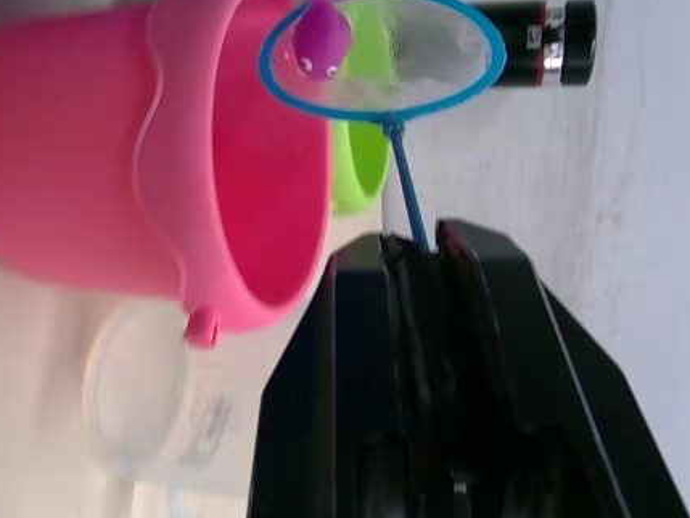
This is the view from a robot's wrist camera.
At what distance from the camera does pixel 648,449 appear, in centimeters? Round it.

6 cm.

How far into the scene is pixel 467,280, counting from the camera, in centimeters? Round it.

7 cm.

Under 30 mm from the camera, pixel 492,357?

No.

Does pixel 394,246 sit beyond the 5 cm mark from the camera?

Yes.

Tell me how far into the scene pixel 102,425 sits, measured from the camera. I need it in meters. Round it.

0.28 m.

